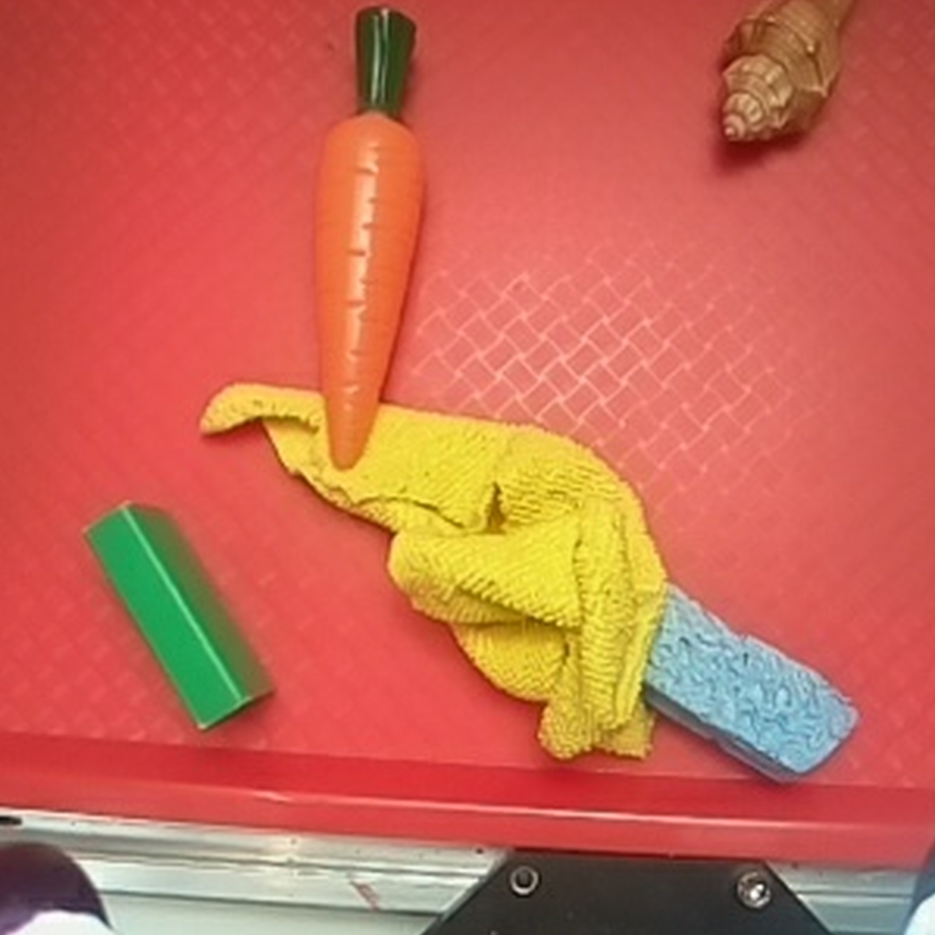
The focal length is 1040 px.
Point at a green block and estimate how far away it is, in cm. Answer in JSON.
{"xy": [179, 608], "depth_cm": 25.9}
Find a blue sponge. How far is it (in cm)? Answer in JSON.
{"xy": [748, 686], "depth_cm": 26.0}
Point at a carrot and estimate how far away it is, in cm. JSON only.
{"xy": [367, 242], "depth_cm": 27.2}
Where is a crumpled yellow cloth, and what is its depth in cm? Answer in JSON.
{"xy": [495, 551], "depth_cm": 24.7}
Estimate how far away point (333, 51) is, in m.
0.30
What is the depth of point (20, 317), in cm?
29.6
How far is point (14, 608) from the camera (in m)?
0.29
